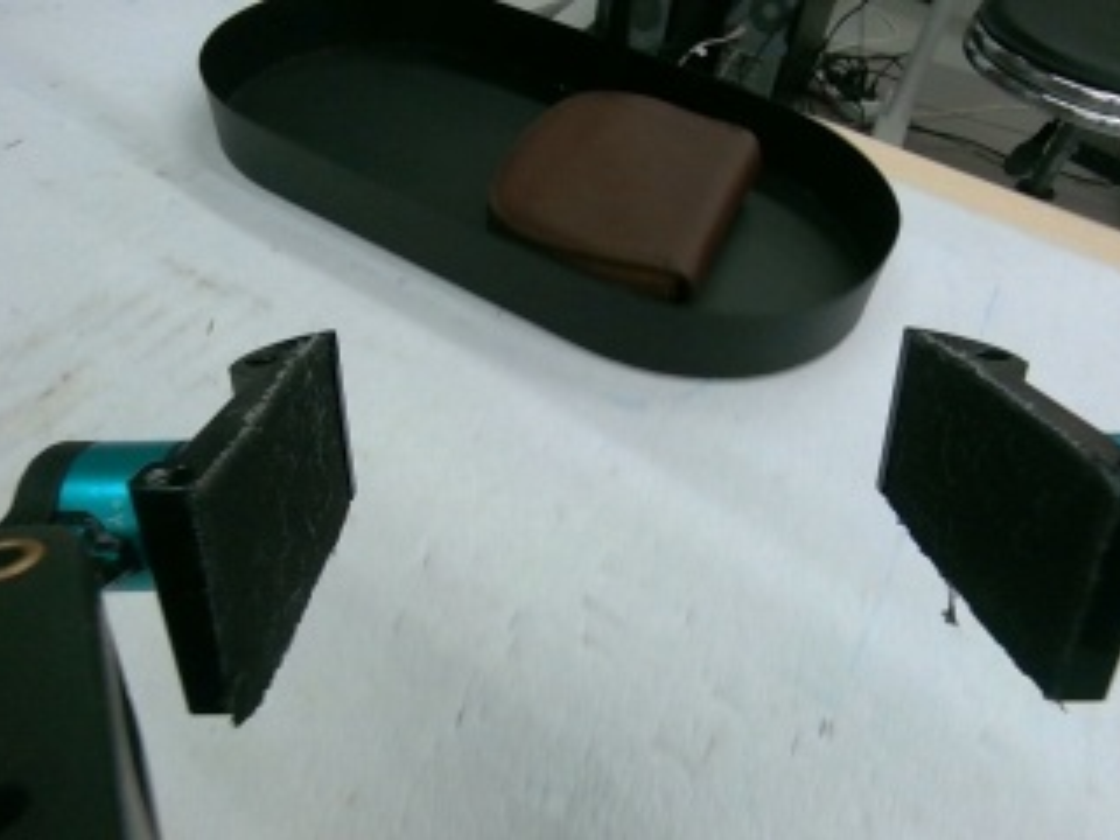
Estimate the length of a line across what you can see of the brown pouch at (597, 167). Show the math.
True size ≈ 8.5 cm
Endpoints: (525, 133), (727, 229)
Size in pixels = sqrt((727 - 525)^2 + (229 - 133)^2) = 224 px
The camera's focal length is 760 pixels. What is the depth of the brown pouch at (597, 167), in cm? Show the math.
Depth = focal length * true size / size in pixels = 760 * 8.5 / 224 = 28.8 cm
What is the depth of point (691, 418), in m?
0.24
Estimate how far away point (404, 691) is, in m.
0.17
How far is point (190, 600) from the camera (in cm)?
7.2
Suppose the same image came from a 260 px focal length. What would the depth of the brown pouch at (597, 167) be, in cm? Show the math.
Depth = focal length * true size / size in pixels = 260 * 8.5 / 224 = 9.9 cm
